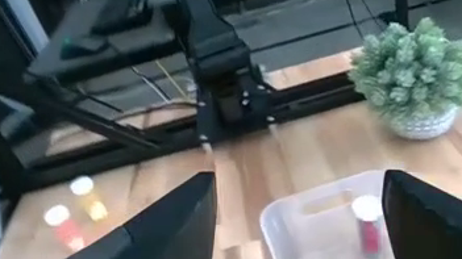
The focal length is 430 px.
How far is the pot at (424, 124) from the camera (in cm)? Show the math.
Real size ≈ 7.3 cm
Edges: (396, 133), (454, 120)
Size in pixels = sqrt((454 - 396)^2 + (133 - 120)^2) = 59 px
Distance from the camera = focal length * real size / size in pixels = 430 * 7.3 / 59 = 53.2 cm
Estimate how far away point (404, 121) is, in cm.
52.6
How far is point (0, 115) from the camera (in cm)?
62.3
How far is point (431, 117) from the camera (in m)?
0.52
